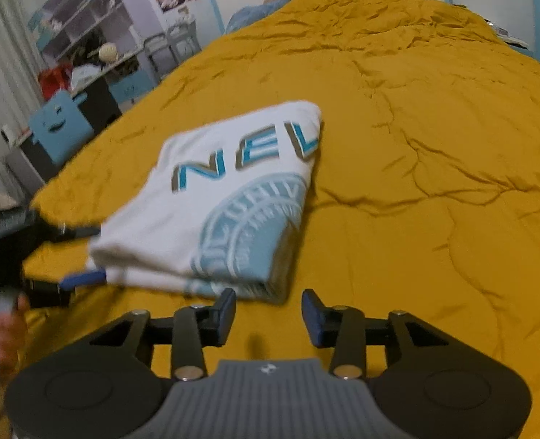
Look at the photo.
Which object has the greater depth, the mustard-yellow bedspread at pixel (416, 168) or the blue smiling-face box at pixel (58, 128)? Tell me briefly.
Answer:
It would be the blue smiling-face box.
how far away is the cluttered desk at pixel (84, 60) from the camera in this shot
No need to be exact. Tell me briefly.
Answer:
The cluttered desk at pixel (84, 60) sits about 1894 mm away.
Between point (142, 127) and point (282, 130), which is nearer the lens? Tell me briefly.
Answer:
Closer: point (282, 130)
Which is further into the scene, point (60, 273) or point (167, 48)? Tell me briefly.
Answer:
It's point (167, 48).
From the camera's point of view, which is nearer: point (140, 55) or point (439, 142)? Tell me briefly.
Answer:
Point (439, 142) sits closer.
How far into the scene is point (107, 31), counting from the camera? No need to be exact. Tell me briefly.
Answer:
It's roughly 1638 mm from the lens.
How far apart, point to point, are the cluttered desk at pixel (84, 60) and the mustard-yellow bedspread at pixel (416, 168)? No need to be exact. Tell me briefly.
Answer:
It comes to 3046 mm.
